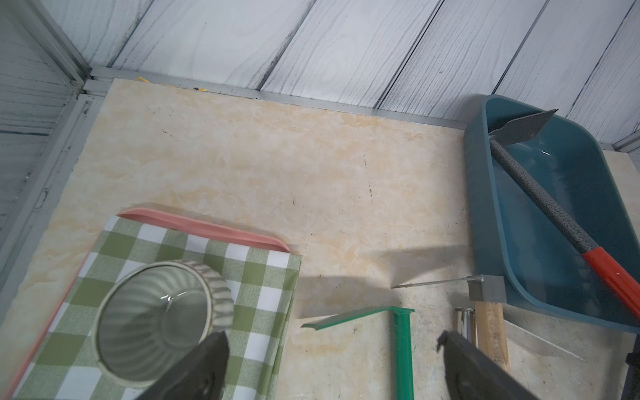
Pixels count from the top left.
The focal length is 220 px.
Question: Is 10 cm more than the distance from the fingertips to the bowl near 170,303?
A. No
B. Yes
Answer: A

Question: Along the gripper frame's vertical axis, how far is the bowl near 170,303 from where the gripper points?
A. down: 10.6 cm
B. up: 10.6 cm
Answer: A

